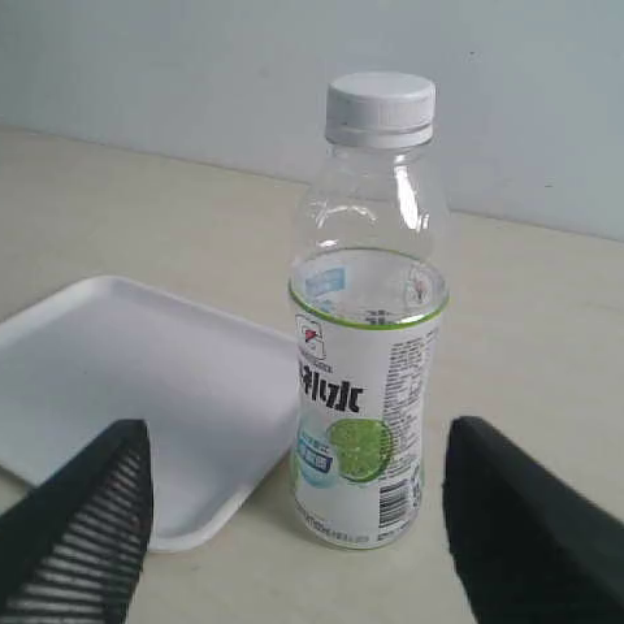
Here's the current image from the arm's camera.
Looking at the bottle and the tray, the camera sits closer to the bottle.
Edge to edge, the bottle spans 0.063m.
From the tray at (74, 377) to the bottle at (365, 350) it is 0.259m.
